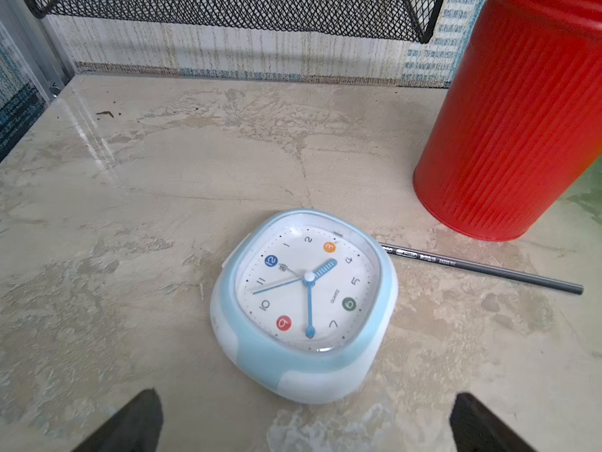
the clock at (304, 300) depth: 15.0 cm
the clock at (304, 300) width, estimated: 8.9 cm
